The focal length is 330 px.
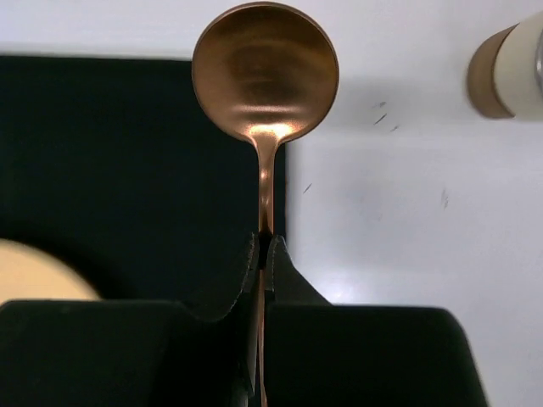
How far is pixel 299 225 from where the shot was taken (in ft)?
0.908

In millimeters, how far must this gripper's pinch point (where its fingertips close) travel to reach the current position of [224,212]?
124

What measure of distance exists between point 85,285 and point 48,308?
258 millimetres

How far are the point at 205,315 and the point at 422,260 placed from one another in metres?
0.266

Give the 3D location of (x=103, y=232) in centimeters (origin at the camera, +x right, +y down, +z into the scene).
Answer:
(-14.1, 2.5, 26.6)

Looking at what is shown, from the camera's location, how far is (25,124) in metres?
0.247

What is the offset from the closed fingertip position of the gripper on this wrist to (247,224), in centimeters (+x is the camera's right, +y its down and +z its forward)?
(-2.0, 0.0, 12.0)

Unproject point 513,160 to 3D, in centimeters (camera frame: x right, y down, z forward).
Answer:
(19.7, -3.4, 27.7)

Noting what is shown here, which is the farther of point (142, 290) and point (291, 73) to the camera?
point (142, 290)

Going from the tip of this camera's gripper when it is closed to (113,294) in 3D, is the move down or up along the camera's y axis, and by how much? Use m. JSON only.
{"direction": "down", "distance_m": 0.059}

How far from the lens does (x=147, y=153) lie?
10.06 inches

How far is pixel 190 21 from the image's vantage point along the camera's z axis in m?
0.243

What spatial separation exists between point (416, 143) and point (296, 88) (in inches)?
7.22

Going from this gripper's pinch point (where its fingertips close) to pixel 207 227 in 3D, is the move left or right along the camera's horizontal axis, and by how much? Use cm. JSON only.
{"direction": "left", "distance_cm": 5.2}

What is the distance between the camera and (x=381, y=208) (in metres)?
0.278

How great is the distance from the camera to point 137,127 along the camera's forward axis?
0.825ft

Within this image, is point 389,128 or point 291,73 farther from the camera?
point 389,128

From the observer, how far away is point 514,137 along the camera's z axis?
0.897ft

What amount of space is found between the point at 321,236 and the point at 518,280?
0.188m

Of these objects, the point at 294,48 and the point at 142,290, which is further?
the point at 142,290

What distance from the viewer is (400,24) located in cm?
25.2

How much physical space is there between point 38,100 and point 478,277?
1.276 feet

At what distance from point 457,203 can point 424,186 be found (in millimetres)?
34

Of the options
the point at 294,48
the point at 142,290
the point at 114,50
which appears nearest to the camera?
the point at 294,48

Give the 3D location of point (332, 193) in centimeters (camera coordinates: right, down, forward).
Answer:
(4.3, -0.6, 27.3)

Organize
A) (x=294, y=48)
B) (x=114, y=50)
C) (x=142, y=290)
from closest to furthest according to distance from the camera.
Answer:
(x=294, y=48) < (x=114, y=50) < (x=142, y=290)

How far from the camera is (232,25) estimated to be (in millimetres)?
112
